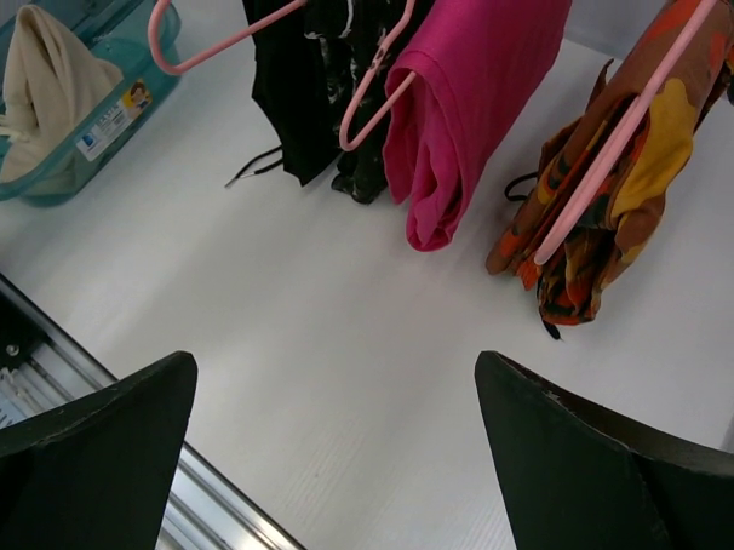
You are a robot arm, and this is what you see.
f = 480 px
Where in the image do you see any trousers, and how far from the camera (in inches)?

(292, 97), 16.8 inches

